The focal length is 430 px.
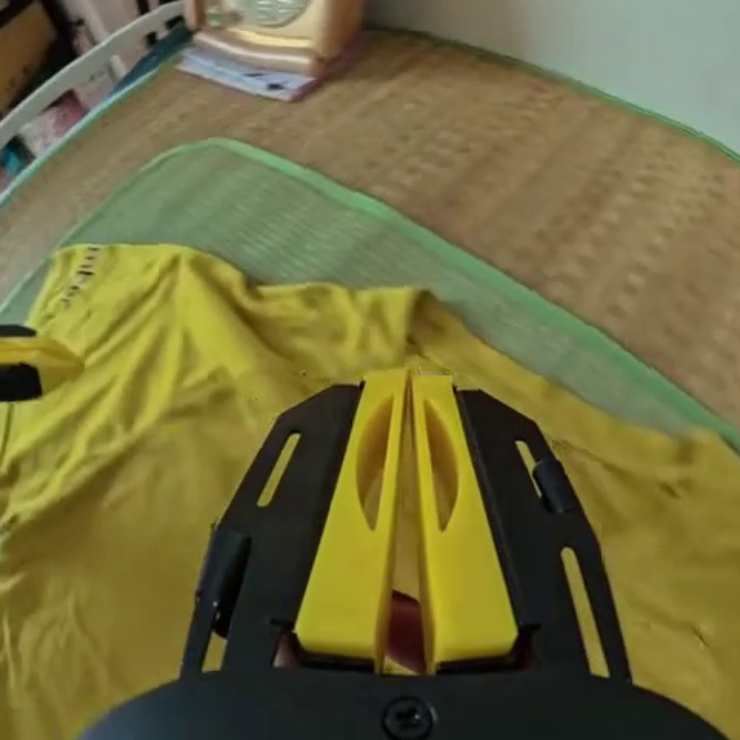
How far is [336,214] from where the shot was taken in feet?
1.081

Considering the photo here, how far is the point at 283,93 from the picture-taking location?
0.424m

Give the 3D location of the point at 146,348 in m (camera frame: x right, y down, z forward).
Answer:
(-0.172, -0.018, 0.310)

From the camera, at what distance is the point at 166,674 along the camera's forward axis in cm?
21.4

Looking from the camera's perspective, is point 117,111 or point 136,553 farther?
point 117,111

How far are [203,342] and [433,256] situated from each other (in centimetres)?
17.3

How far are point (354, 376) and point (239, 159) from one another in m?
0.271

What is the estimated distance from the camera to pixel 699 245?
25.9cm

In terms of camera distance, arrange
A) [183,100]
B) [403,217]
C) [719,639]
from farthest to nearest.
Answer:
[183,100] > [403,217] > [719,639]

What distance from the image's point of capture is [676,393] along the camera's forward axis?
0.221 metres

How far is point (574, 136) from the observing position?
32.3 centimetres

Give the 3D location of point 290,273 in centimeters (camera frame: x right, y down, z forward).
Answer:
(-6.0, -7.2, 31.4)

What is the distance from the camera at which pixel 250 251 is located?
333mm

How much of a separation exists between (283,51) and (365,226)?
308mm

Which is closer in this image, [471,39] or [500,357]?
[500,357]

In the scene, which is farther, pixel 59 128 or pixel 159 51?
pixel 59 128

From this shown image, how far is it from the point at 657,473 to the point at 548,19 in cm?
41.6

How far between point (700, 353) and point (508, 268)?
14.3 centimetres

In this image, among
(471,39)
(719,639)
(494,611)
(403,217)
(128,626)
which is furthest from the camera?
(471,39)

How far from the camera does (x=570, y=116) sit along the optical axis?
334mm

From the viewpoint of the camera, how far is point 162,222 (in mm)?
376

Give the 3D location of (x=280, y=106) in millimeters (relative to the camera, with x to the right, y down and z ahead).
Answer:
(-102, -286, 421)

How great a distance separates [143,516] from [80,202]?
0.394 meters
